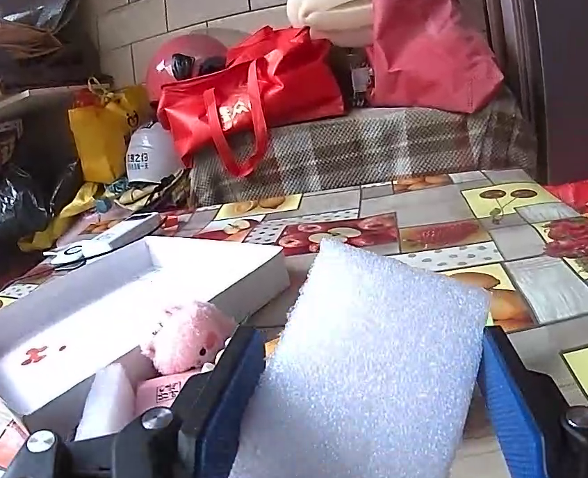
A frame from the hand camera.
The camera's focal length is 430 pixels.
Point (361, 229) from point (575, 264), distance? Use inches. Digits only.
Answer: 11.1
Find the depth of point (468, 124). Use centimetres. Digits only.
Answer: 74.6
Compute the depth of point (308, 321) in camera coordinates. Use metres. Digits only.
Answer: 0.120
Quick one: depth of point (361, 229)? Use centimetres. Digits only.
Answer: 56.1
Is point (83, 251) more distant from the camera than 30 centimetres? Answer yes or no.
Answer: Yes
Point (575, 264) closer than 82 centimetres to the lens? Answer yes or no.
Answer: Yes
